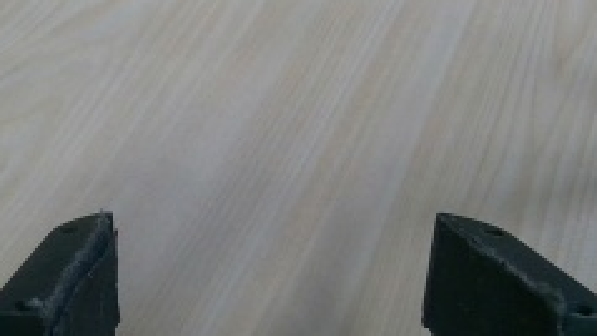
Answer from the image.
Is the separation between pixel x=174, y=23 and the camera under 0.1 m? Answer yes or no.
No.
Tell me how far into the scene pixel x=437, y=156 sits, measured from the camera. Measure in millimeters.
198 mm.
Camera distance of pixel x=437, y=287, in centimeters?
10.6 cm.
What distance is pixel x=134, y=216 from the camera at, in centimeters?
16.9 cm.
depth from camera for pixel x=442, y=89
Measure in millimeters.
219 mm.
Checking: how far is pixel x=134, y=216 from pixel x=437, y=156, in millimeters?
106 mm.
